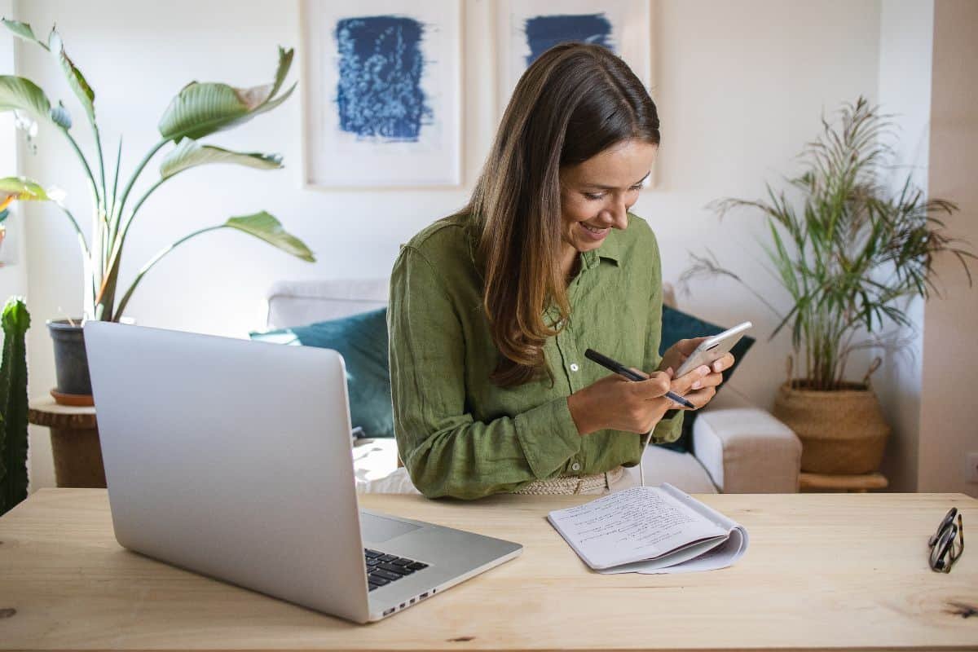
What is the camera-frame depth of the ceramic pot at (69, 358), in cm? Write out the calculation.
Opposite edges: (63, 319), (74, 395)
Physical size across the line of sight ~ 22.4 cm
Size in the image = sqrt((74 - 63)**2 + (395 - 319)**2) = 77 px
Focal length ~ 980 px
Distance = focal length * physical size / size in the image = 980 * 22.4 / 77 = 285.1 cm
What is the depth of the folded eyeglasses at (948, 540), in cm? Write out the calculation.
Opposite edges: (962, 515), (929, 566)
Physical size across the line of sight ~ 7.0 cm
Size in the image = sqrt((962 - 929)**2 + (566 - 515)**2) = 61 px
Distance = focal length * physical size / size in the image = 980 * 7.0 / 61 = 112.5 cm
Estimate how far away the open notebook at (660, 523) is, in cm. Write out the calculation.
Opposite edges: (563, 539), (743, 527)
Physical size across the line of sight ~ 21.7 cm
Size in the image = sqrt((743 - 563)**2 + (539 - 527)**2) = 180 px
Distance = focal length * physical size / size in the image = 980 * 21.7 / 180 = 118.1 cm
